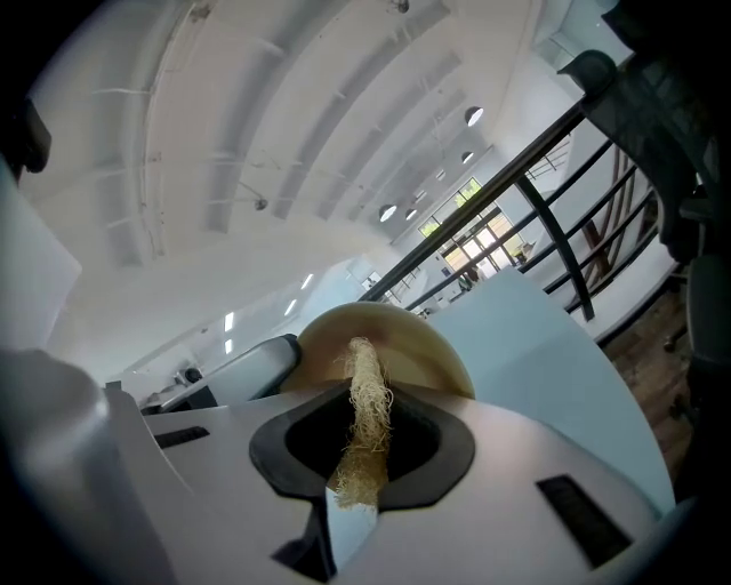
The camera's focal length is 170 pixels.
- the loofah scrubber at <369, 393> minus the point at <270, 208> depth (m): -3.1
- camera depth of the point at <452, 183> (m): 5.1
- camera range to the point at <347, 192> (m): 4.2
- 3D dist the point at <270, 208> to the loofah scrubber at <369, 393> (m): 4.1
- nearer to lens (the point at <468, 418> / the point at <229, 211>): point at <468, 418>
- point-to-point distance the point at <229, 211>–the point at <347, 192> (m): 3.0
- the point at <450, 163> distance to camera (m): 4.6
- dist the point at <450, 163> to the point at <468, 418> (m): 6.8
